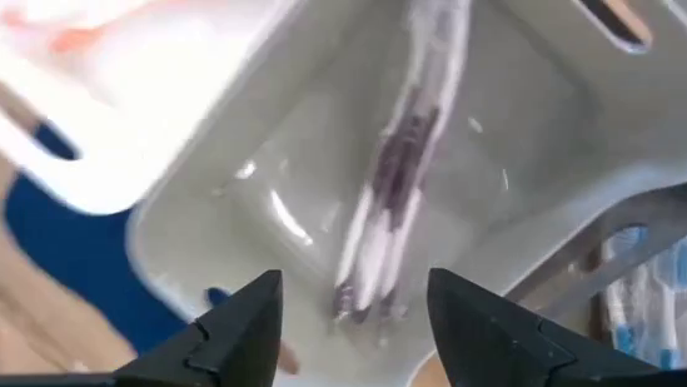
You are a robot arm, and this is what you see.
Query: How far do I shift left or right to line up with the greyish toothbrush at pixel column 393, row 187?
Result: right: 2.4 centimetres
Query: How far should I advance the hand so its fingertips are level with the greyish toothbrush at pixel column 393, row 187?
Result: 10.5 centimetres
